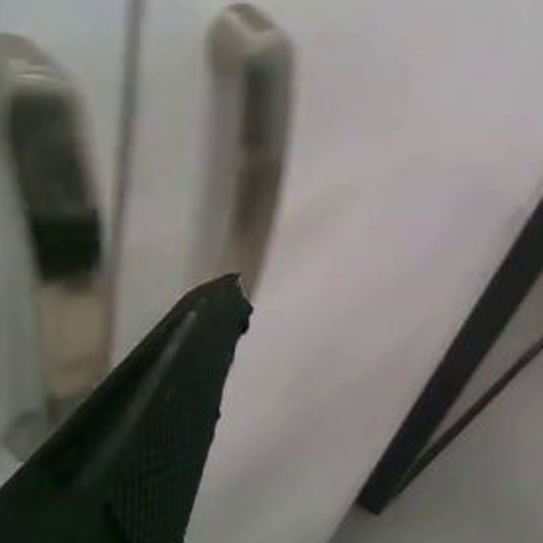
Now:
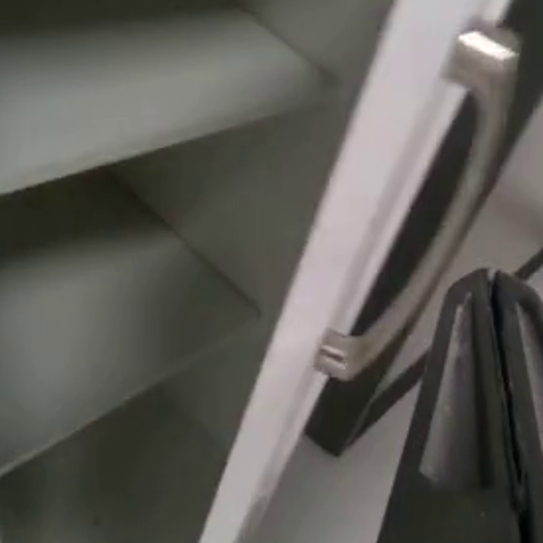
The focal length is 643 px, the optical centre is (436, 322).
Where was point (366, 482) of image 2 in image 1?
[406, 540]
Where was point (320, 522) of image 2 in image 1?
out of view
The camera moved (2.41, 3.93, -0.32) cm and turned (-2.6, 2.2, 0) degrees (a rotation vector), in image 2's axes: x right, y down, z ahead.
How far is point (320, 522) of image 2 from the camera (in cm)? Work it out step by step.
Match in image 1: out of view, so can't triangulate
Depth ≈ 91.6 cm
